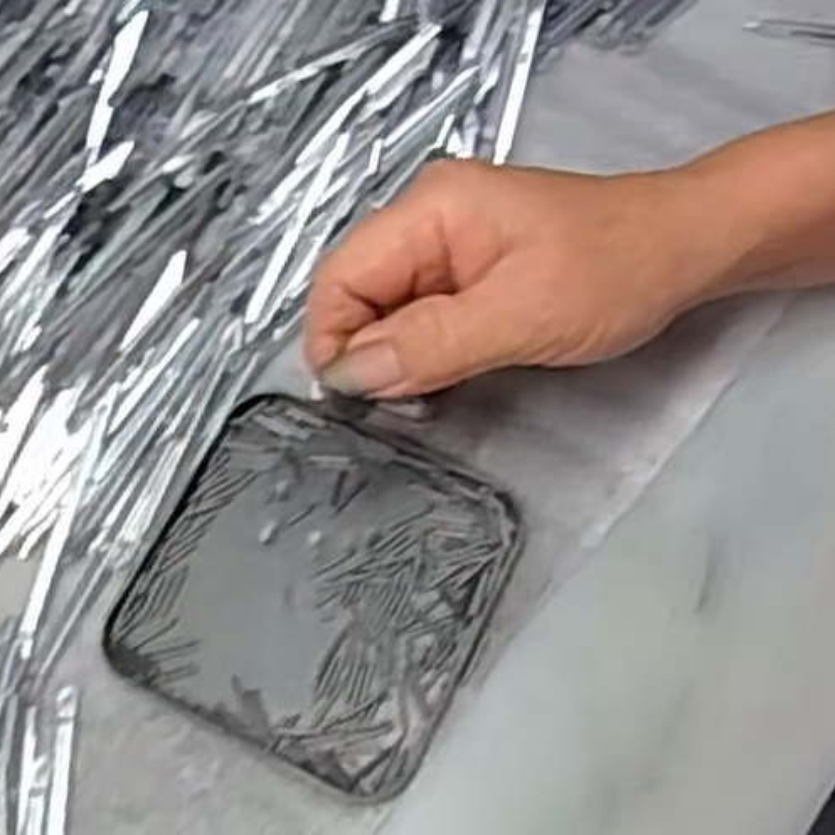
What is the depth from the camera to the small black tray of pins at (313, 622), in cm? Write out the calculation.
Edge pixels: (402, 437), (241, 740)
Physical span parallel to the image plane ≈ 10.3 cm
Span in the image = √((402 - 241)² + (740 - 437)²) = 343 px
Focal length ≈ 1250 px
Depth = focal length × physical span / span in the image = 1250 × 10.3 / 343 = 37.5 cm
